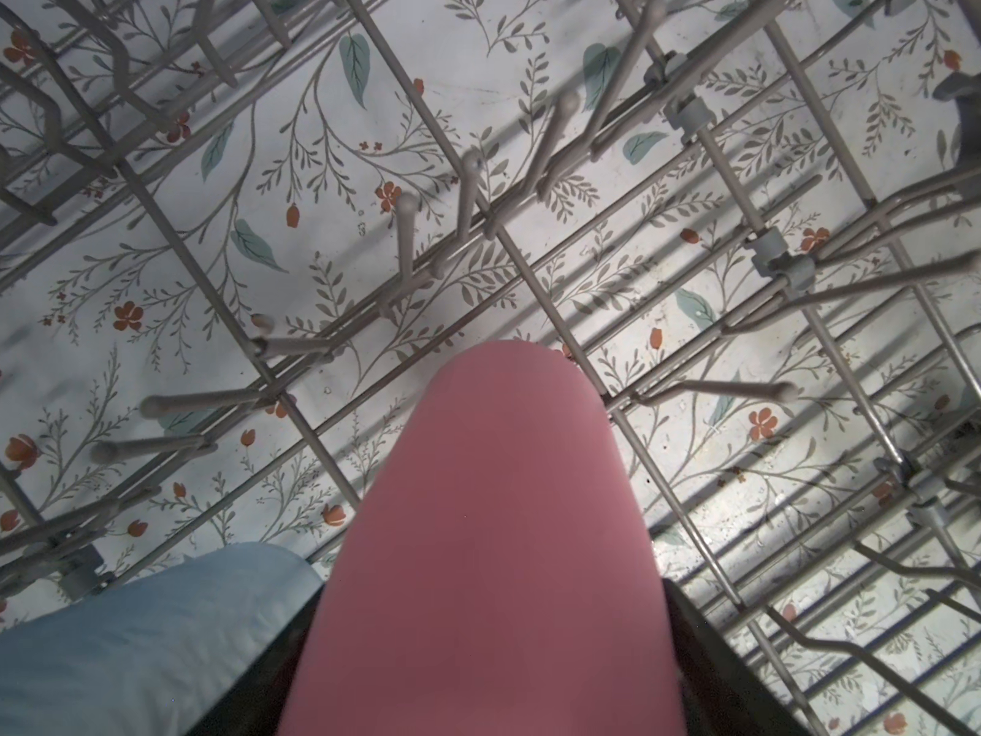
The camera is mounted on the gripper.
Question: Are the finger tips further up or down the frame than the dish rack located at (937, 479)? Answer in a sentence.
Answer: In the frame, the finger tips appear further down.

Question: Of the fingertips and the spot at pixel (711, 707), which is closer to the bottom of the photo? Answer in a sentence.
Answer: The spot at pixel (711, 707) is nearer the bottom of the photo than the fingertips.

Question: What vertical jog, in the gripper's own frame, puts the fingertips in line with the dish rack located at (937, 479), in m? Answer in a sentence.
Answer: For the arm to point straight at the dish rack located at (937, 479), its up/down shift in the end effector's frame is 0.025 m down.

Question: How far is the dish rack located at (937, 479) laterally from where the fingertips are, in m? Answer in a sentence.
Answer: Taken left-right from the claw, the dish rack located at (937, 479) is located 0.182 m right.

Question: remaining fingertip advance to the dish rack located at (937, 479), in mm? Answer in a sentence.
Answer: To be level with the dish rack located at (937, 479), the gripper must still advance 67 mm.

